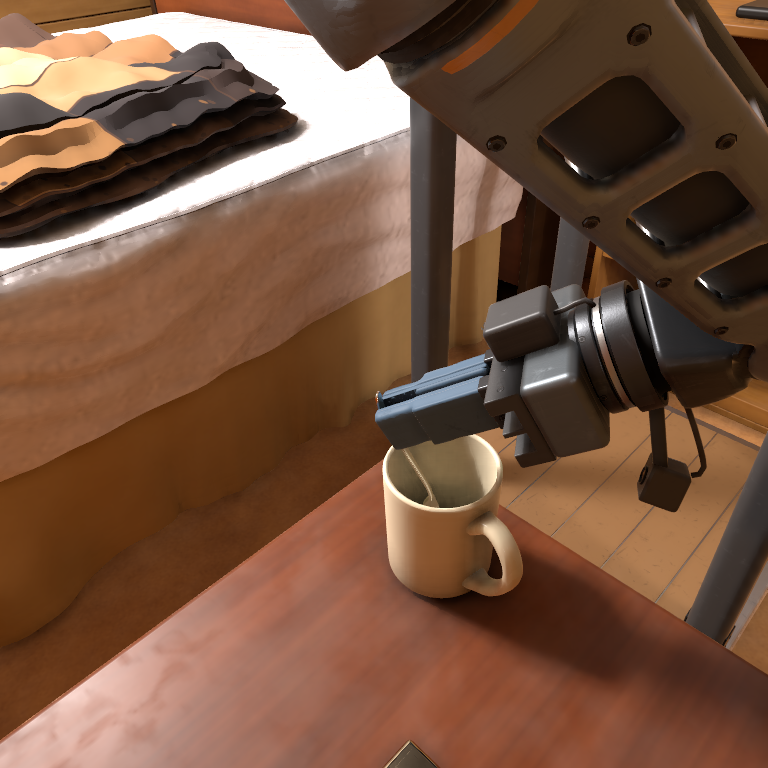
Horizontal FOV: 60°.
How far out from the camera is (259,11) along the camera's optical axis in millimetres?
2042

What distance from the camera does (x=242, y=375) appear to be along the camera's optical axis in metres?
1.226

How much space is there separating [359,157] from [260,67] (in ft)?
2.133

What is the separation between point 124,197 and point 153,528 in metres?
0.604

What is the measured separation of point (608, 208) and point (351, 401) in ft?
4.229

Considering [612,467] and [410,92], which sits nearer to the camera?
[410,92]

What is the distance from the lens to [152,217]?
923mm

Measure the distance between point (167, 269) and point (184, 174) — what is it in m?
0.186

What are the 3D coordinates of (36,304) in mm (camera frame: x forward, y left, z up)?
(834, 433, 99)

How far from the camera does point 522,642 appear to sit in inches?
17.56

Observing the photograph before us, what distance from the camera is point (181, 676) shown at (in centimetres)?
43.4

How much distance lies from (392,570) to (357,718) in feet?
0.363

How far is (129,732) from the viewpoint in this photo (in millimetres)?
406

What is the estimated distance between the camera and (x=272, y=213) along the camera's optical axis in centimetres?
104.4

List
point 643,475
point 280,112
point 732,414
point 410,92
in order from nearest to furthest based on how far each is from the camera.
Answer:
point 410,92 < point 643,475 < point 280,112 < point 732,414

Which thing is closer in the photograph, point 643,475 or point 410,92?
point 410,92

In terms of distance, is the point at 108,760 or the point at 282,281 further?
the point at 282,281

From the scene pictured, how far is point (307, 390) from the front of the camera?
1374mm

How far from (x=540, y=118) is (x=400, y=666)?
1.177 feet

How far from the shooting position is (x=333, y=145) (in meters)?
1.136

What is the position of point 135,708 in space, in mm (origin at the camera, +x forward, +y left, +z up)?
(418, 155, -202)

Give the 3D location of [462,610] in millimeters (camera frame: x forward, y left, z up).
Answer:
(466, -55, -158)

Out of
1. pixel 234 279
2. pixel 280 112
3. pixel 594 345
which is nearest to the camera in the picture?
pixel 594 345
